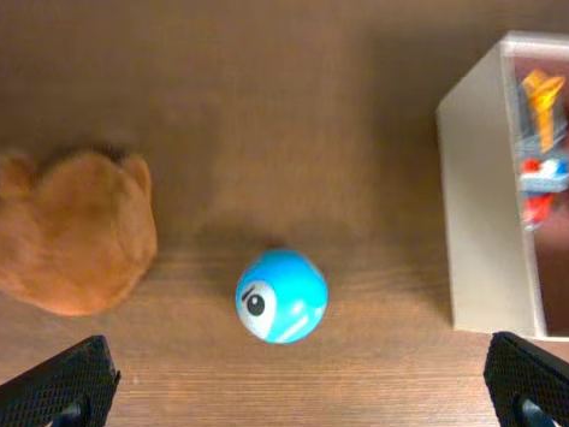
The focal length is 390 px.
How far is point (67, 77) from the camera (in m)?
0.296
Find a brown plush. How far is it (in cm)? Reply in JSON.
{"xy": [45, 235], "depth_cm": 19.8}
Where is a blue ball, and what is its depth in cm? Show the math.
Pixel: (283, 295)
Edges: (249, 330), (313, 266)
Apparent size = √((313 - 249)² + (330 - 266)²) = 91 px
Physical size ≈ 5.5 cm
Distance from the camera = focal length · physical size / apparent size = 390 · 5.5 / 91 = 23.6 cm
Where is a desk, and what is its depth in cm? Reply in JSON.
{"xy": [278, 108], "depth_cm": 31.5}
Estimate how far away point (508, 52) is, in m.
0.258
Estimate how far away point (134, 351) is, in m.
0.263
